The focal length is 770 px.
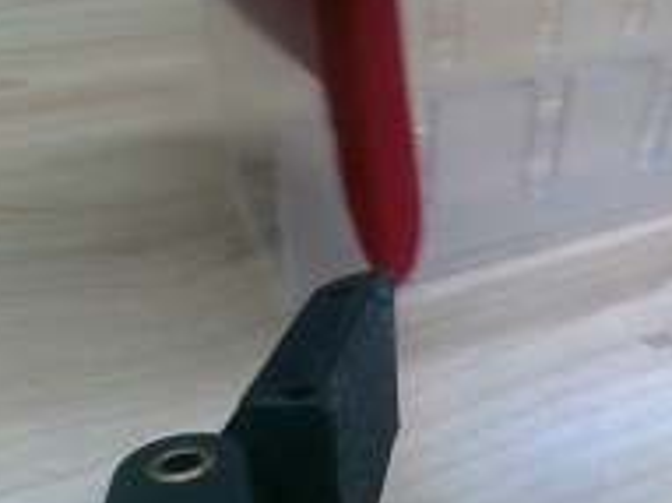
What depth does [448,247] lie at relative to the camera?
26.7 cm

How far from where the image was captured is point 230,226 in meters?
0.301

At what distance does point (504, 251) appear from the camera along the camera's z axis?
0.904ft

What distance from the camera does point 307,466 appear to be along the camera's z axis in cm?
7.8
